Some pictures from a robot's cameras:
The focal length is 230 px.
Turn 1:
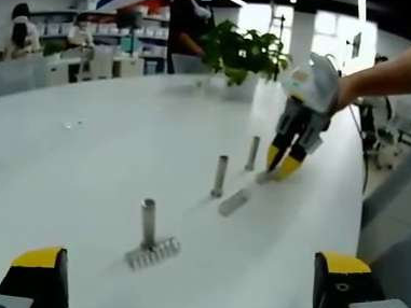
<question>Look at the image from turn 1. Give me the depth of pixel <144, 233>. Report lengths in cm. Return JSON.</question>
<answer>{"result_cm": 20.0}</answer>
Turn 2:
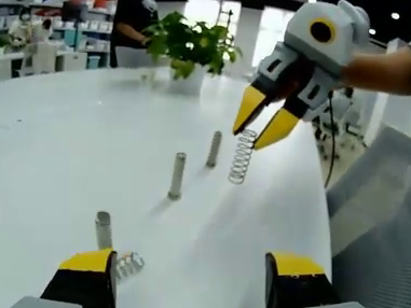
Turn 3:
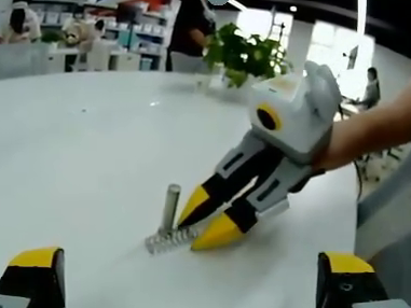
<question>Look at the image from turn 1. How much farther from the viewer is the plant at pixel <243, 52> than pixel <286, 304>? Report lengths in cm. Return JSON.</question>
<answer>{"result_cm": 65.8}</answer>
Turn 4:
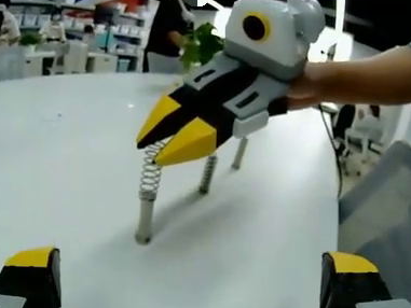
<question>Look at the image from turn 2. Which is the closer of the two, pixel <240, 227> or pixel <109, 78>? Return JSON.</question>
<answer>{"result": "pixel <240, 227>"}</answer>
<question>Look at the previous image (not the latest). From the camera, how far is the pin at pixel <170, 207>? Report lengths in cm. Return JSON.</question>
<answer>{"result_cm": 20.0}</answer>
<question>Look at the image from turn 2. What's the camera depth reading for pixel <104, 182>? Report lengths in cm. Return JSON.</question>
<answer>{"result_cm": 27.1}</answer>
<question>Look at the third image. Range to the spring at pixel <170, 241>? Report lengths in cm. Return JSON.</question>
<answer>{"result_cm": 21.2}</answer>
